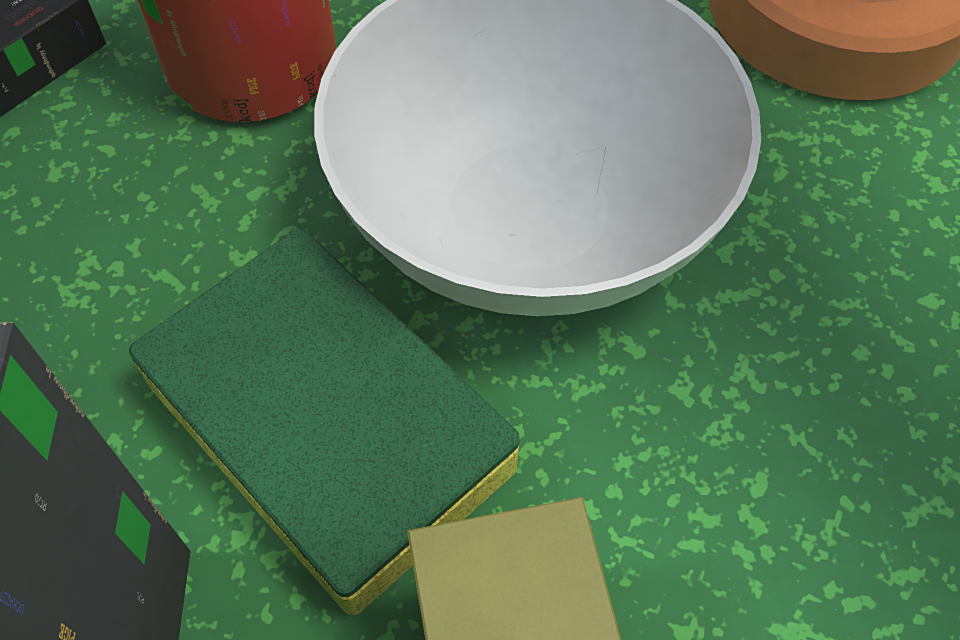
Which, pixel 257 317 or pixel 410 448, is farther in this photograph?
pixel 257 317

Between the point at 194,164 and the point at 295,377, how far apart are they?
0.422 feet

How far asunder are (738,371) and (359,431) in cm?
13.9

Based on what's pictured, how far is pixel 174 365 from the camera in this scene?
1.077ft

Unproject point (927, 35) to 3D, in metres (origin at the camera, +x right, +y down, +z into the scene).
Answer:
(0.179, -0.114, 0.399)

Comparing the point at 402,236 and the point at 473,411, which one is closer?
the point at 473,411

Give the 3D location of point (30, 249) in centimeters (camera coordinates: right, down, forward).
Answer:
(-17.4, -2.7, 38.5)

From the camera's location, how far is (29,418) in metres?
0.206

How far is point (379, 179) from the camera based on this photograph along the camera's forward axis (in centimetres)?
37.7

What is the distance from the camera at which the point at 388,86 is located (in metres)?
0.386

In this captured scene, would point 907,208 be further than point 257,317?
Yes

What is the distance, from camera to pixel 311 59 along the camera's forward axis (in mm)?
403

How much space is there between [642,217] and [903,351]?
10.7cm

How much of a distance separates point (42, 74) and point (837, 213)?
335 mm

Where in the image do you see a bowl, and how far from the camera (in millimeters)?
(537,145), 408 millimeters

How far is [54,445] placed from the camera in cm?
21.8

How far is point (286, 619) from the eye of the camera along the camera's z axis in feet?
1.028

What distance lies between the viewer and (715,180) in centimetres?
36.1
